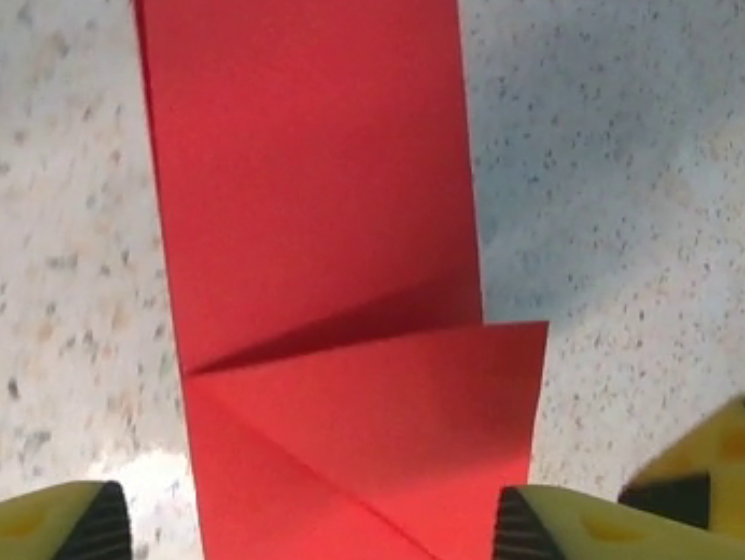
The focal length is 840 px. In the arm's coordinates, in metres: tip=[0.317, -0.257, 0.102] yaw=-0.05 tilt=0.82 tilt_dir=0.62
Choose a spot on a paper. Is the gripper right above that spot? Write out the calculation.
Paper: at (358, 416)
Where the gripper would land: (15, 392)
Gap right in the image ≈ 0.087 m
Gap up in the image ≈ -0.017 m
Image right, in the arm's axes = (cos(yaw), sin(yaw)) = (cos(-0.05), sin(-0.05)) = (0.999, -0.050)
Image up, in the arm's axes = (-sin(yaw), cos(yaw)) = (0.050, 0.999)
Move = gap right × image right + gap up × image up = 0.087 × (0.999, -0.050) + (-0.017) × (0.050, 0.999) = (0.086, -0.021) m
New position = tip + move = (0.317, -0.257) + (0.086, -0.021) = (0.403, -0.278) m
Length of the move = √(0.086² + (-0.021)²) = 0.089 m
Lined up (within 0.02 m)? 0.089 ≥ 0.02, so no
